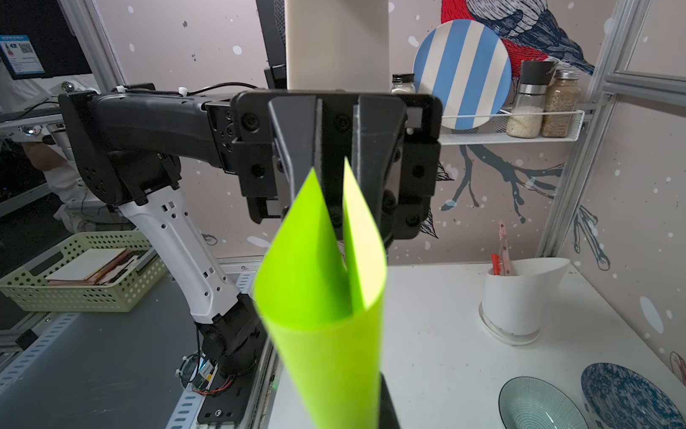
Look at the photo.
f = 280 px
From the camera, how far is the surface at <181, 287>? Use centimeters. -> 43.6
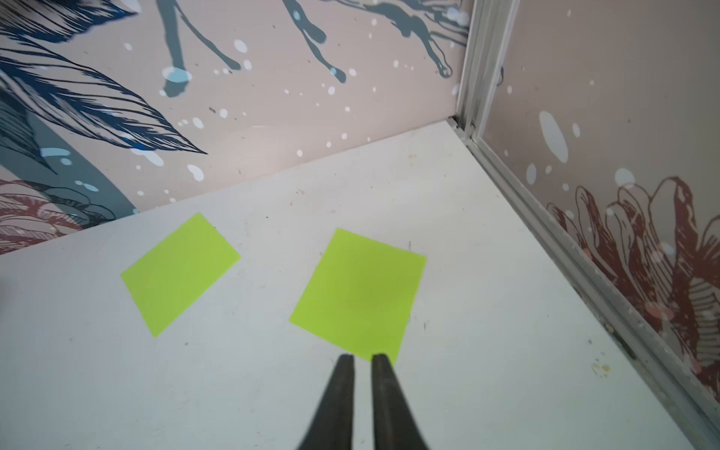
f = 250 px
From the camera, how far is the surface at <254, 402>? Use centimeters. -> 23.5
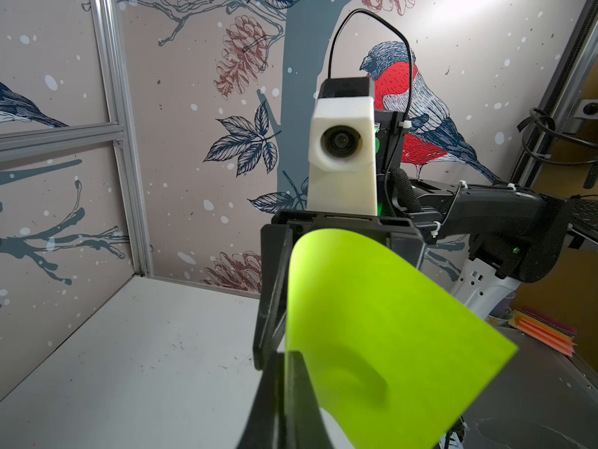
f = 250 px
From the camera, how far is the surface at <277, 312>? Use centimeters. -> 13.8
